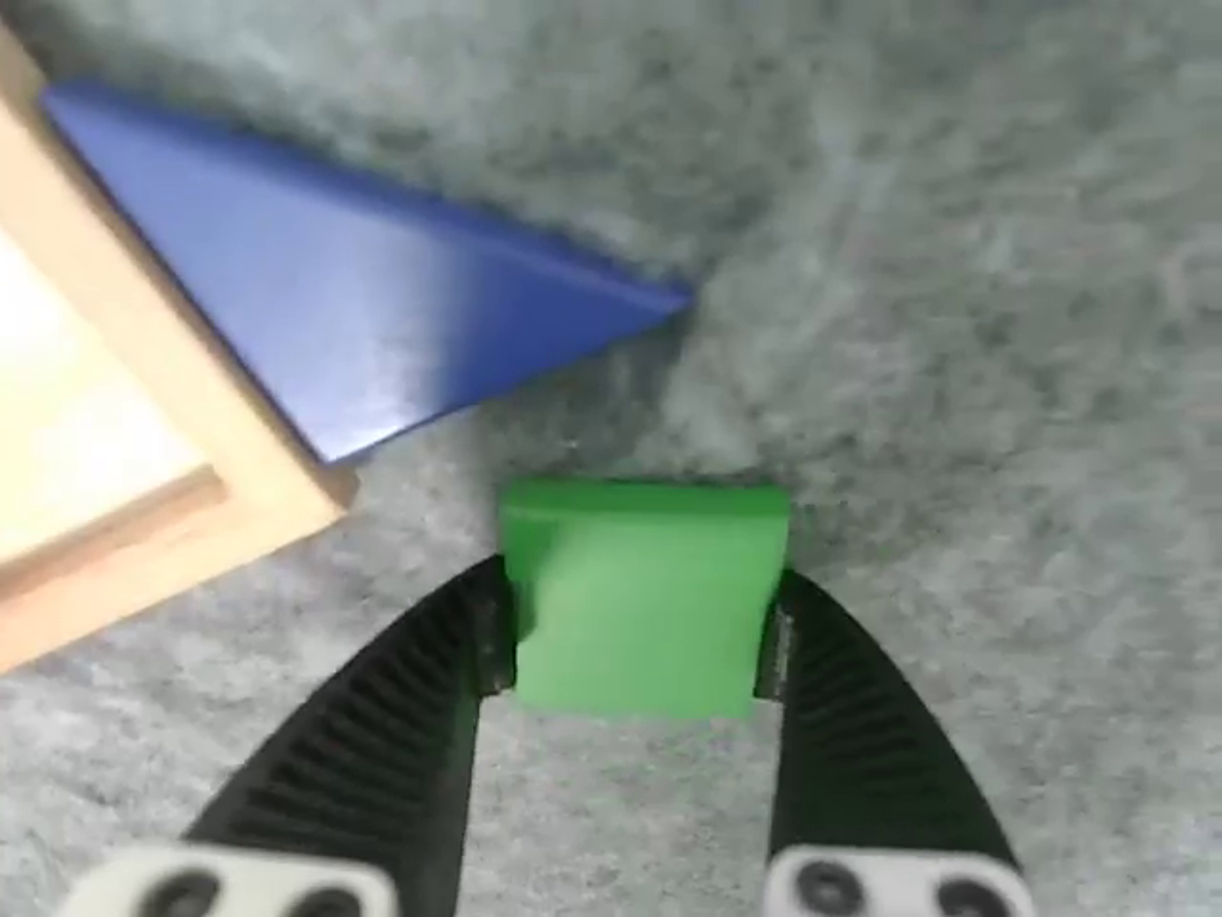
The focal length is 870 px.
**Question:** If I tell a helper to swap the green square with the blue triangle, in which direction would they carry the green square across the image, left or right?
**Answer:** Left

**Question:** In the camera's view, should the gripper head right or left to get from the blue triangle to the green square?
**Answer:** Right

